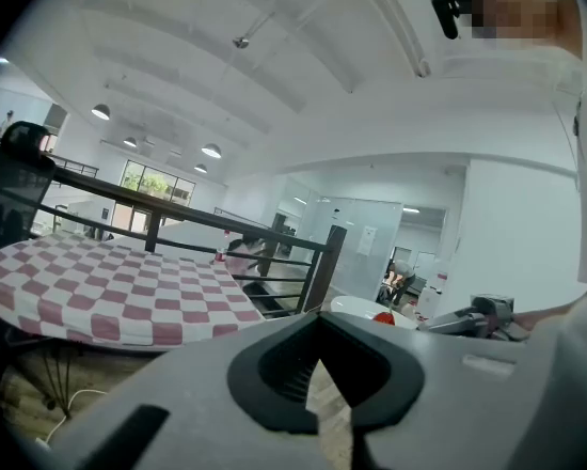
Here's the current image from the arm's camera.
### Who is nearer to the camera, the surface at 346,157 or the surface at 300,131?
That would be the surface at 346,157.

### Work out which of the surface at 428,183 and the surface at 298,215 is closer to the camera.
The surface at 428,183 is nearer.

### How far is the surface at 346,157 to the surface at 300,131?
Around 1.70m.

